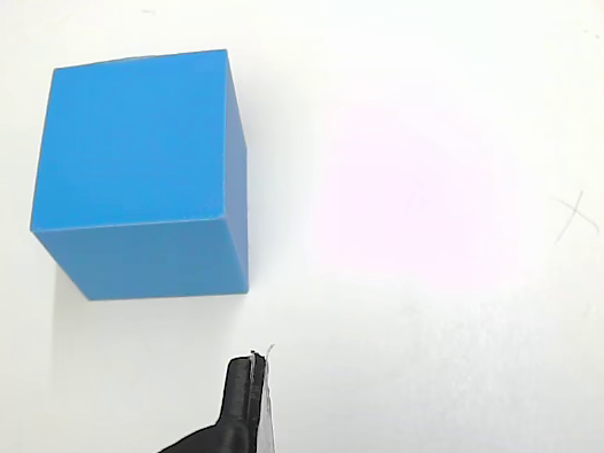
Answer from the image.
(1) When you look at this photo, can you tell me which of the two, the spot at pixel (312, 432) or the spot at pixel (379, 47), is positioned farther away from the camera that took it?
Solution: the spot at pixel (379, 47)
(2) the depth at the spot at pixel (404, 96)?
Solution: approximately 0.250 m
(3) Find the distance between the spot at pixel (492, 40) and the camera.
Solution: approximately 0.258 m
